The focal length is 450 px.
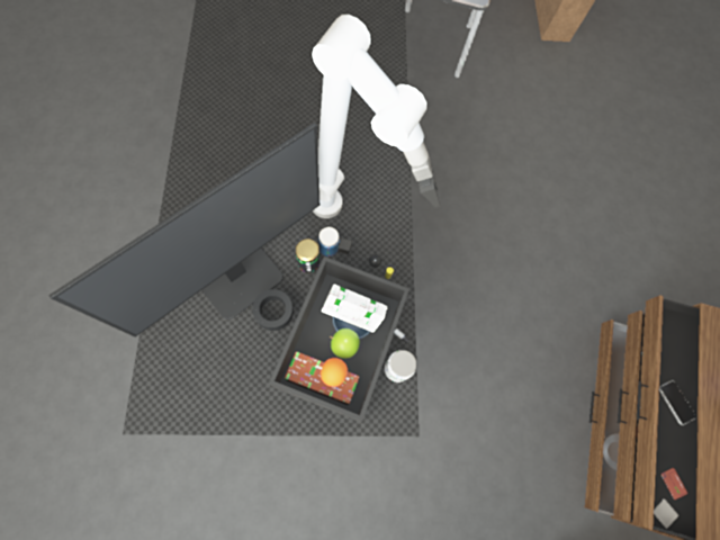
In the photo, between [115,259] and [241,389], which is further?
[241,389]

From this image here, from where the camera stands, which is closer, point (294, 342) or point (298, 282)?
point (294, 342)

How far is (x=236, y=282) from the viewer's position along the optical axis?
136.8cm

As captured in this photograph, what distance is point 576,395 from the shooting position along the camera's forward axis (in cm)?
201.4

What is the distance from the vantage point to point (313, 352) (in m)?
1.321

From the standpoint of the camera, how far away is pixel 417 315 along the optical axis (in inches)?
82.22

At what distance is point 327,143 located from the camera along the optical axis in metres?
1.099

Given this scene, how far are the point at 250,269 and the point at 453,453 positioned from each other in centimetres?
118.4

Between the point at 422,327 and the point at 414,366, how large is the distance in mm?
868

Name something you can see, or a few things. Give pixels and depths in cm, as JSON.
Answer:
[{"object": "box", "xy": [354, 308], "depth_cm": 125.2}, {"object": "monitor", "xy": [205, 245], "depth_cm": 106.3}, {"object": "jar", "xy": [401, 366], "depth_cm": 121.2}]

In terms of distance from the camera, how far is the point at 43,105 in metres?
2.329

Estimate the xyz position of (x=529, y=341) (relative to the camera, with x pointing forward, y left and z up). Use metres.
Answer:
(2.081, -0.779, -0.329)

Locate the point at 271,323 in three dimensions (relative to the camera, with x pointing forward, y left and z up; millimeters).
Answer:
(1296, 253, -153)

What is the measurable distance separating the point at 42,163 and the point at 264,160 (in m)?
1.880

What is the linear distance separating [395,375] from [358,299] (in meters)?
0.227

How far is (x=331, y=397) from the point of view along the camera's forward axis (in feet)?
4.077

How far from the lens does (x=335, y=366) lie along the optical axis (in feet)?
3.857

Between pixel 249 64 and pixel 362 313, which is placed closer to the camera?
pixel 362 313
